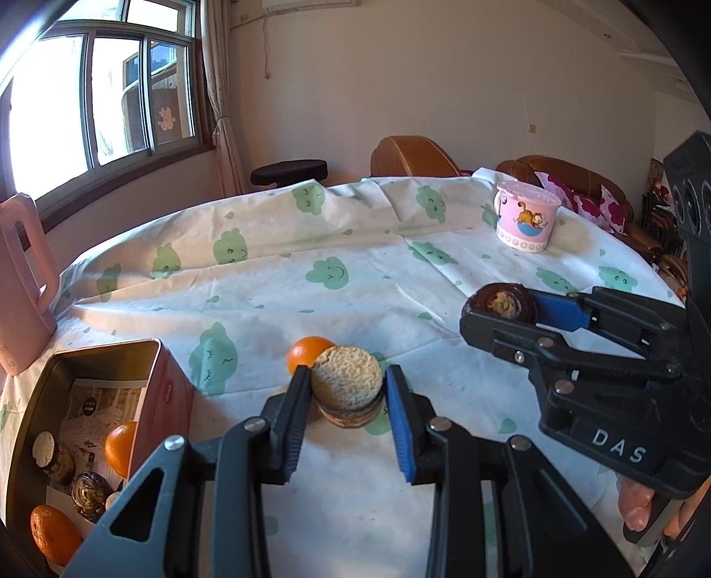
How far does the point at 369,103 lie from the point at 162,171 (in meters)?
1.691

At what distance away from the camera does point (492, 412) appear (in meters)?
0.146

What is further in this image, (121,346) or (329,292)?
(329,292)

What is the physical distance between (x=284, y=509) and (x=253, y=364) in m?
0.107

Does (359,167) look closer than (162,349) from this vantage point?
No

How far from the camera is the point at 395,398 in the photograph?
94 mm

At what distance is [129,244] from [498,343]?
417 mm

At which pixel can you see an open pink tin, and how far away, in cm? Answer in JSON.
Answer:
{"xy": [167, 394], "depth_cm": 13.0}

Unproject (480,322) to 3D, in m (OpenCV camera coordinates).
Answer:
(0.062, 0.008, 0.117)

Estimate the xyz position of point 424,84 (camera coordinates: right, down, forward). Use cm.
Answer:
(65.1, -186.3, 167.9)

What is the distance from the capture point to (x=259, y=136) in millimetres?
1986

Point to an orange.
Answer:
[307,356]

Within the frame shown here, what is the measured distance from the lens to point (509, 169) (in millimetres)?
1868

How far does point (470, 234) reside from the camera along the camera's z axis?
35.5 centimetres

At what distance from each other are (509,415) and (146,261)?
1.355ft

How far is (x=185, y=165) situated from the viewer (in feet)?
4.706

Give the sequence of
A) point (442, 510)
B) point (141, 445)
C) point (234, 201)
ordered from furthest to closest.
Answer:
point (234, 201) → point (141, 445) → point (442, 510)

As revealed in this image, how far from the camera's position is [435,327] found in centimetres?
21.0

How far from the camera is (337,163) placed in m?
2.163
